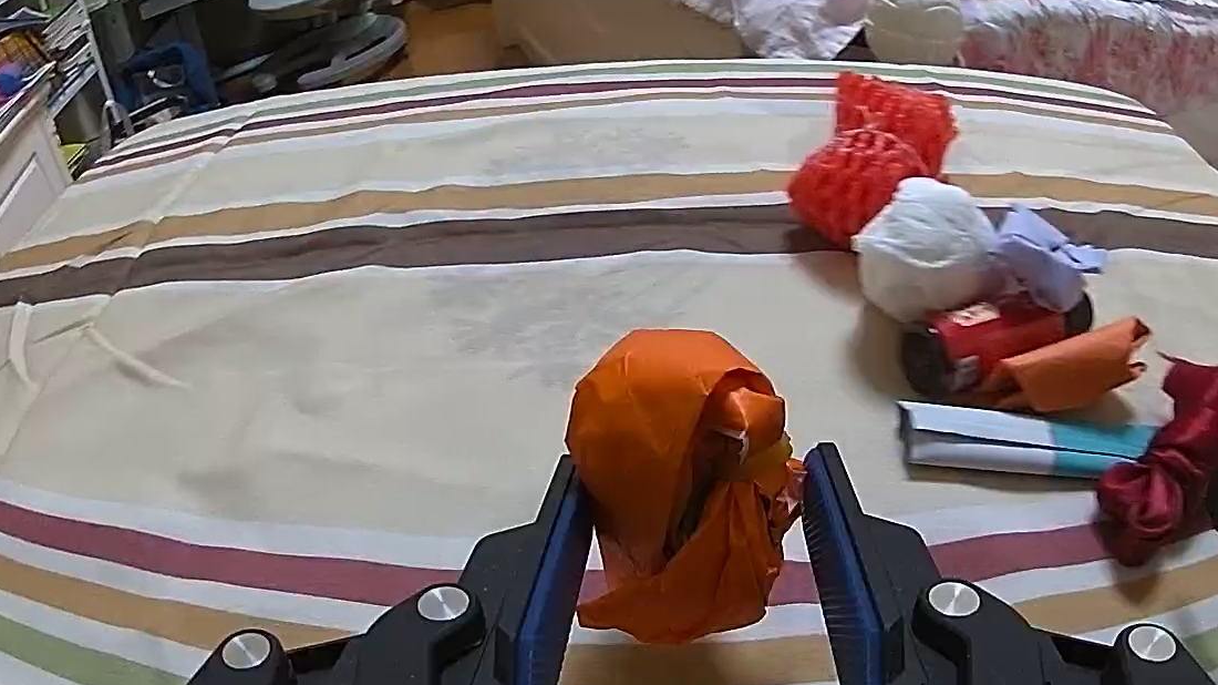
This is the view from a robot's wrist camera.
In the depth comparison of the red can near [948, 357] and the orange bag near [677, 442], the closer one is the orange bag.
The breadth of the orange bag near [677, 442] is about 3.4cm.
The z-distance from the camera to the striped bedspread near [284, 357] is 20.4cm.
